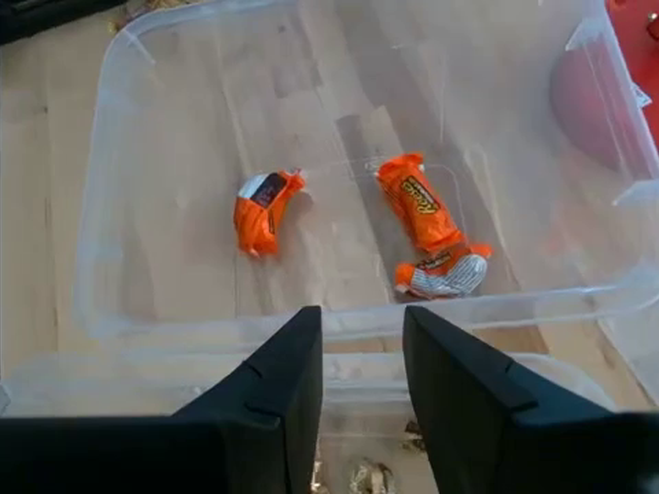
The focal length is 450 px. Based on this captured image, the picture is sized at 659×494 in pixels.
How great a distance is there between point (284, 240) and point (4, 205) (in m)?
0.268

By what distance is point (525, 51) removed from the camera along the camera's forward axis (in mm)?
380

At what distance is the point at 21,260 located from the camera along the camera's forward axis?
0.378 metres

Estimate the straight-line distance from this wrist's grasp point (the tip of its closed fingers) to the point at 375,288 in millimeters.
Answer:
222

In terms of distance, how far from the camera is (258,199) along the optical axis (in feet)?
1.101

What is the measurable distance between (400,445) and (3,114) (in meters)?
0.479

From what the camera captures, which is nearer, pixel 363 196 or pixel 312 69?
pixel 363 196

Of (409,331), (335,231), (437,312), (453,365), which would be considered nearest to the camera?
(453,365)

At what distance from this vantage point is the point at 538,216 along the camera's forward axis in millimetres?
332

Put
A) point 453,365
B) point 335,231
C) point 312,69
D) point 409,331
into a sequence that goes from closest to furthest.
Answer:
point 453,365 < point 409,331 < point 335,231 < point 312,69

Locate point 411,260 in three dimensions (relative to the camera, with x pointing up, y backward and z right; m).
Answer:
(-0.010, -0.333, 0.061)

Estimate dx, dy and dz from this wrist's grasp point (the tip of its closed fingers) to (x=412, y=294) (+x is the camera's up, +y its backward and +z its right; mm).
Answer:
(-15, -211, 50)

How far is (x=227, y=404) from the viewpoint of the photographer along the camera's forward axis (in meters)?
0.060

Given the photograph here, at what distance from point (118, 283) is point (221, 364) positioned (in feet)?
0.727

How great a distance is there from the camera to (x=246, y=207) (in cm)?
33.4

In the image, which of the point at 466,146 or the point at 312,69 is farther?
the point at 312,69

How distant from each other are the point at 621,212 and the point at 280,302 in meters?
0.260

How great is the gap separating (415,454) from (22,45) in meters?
0.547

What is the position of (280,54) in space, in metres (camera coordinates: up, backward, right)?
(0.181, -0.415, -0.046)

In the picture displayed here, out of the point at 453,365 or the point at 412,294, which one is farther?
the point at 412,294

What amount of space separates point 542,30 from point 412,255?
0.776 feet

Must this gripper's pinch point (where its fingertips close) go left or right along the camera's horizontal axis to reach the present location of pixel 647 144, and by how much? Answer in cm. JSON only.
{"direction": "right", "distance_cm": 12.1}

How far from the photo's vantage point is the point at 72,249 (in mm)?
375

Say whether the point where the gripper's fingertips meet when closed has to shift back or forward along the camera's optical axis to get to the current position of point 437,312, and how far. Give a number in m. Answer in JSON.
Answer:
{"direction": "forward", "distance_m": 0.206}

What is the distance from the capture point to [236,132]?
392 millimetres

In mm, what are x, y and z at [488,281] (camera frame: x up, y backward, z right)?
(-25, -321, 114)

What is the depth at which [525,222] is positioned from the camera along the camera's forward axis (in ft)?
1.088
